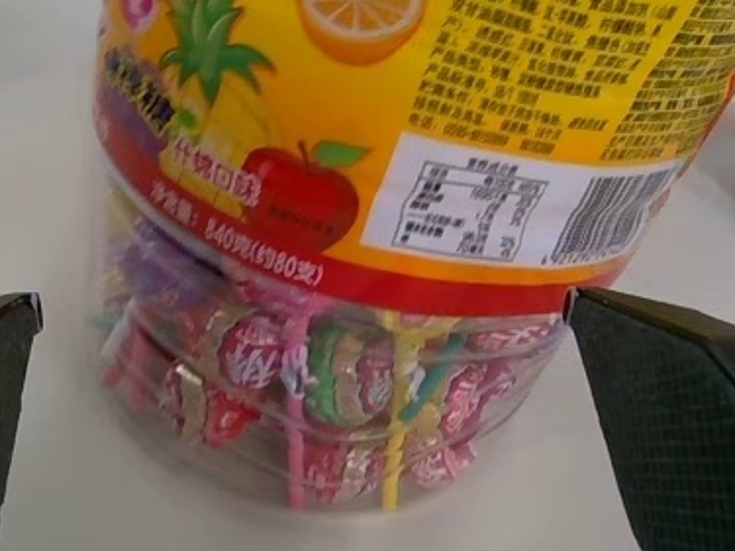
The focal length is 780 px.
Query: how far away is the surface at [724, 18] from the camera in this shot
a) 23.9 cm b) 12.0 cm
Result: b) 12.0 cm
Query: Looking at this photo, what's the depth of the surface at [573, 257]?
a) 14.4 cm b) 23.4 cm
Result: a) 14.4 cm
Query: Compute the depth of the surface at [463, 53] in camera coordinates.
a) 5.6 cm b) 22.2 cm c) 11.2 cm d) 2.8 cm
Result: c) 11.2 cm
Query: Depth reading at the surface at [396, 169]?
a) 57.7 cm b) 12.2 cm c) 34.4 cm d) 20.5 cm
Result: b) 12.2 cm
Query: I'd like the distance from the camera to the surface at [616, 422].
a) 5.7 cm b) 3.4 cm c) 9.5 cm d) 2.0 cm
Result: c) 9.5 cm
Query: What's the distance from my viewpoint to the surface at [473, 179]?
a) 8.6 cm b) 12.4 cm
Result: b) 12.4 cm
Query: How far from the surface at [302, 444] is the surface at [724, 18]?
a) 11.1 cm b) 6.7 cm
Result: a) 11.1 cm
